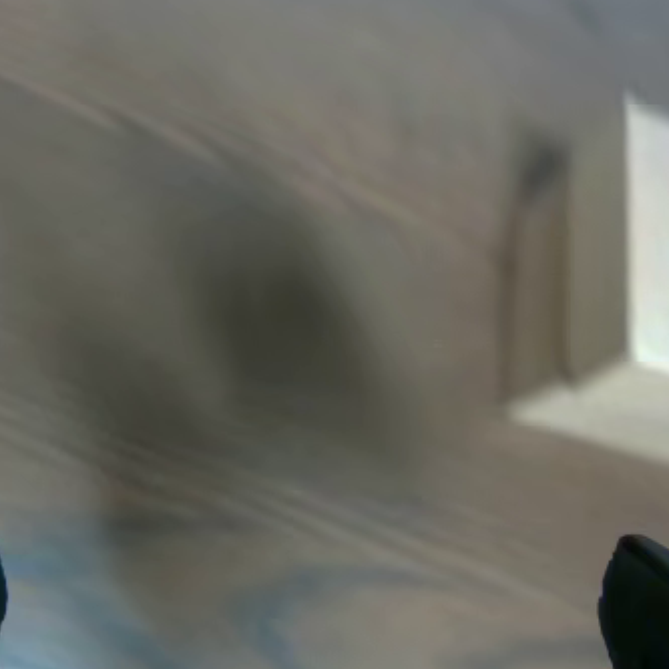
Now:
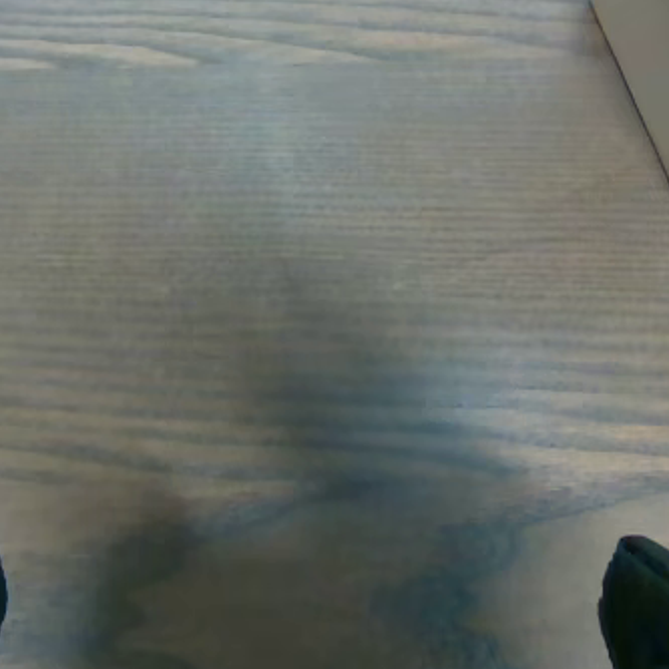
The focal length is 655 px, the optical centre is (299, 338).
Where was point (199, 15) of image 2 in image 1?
[241, 123]
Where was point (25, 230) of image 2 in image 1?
[67, 268]
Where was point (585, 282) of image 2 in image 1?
[421, 435]
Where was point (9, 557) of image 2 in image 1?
[6, 505]
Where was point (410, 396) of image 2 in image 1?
[285, 477]
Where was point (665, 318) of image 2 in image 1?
[458, 475]
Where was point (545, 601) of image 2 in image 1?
[316, 625]
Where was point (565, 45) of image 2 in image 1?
[485, 249]
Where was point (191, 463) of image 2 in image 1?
[137, 479]
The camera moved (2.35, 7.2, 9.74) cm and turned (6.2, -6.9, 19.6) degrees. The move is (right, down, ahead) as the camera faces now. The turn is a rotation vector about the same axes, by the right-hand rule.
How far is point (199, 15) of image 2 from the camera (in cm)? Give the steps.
Match in image 1: (241, 123)
Lens distortion: small
Without the rotation = (241, 123) rotated by (-6.2, 6.9, -19.6) degrees = (265, 217)
Disparity in y = 217 - 15 = 202 px
Pixels from centre = 217 - 338 = -121 px
Depth = (focal length × move down - pixels from centre × move ahead) / disparity = (655 × 7.2 - (-121) × 9.74) / 202 = (4716 - (-1178.54)) / 202 = 5894.54 / 202 = 29.2 cm
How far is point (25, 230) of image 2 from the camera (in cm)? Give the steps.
Match in image 1: (67, 268)
Lens distortion: small
Without the rotation = (67, 268) rotated by (-6.2, 6.9, -19.6) degrees = (153, 405)
Disparity in y = 405 - 230 = 175 px
Pixels from centre = 405 - 338 = 67 px
Depth = (focal length × move down - pixels from centre × move ahead) / disparity = (655 × 7.2 - 67 × 9.74) / 175 = (4716 - 652.58) / 175 = 4063.42 / 175 = 23.2 cm
